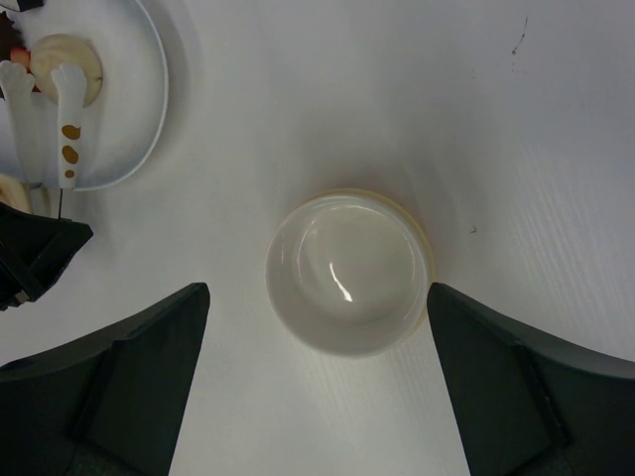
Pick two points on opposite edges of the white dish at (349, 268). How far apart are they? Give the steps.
True size ≈ 11.4 cm
Edges: (332, 352), (365, 191)
Size in pixels = sqrt((365 - 332)^2 + (352 - 191)^2) = 164 px
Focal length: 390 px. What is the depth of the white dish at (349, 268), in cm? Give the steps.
Distance = focal length * true size / size in pixels = 390 * 11.4 / 164 = 27.1 cm
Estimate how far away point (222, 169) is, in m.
0.325
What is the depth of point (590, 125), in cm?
24.8
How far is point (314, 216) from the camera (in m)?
0.293
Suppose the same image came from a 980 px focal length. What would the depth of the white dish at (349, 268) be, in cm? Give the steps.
Distance = focal length * true size / size in pixels = 980 * 11.4 / 164 = 68.1 cm
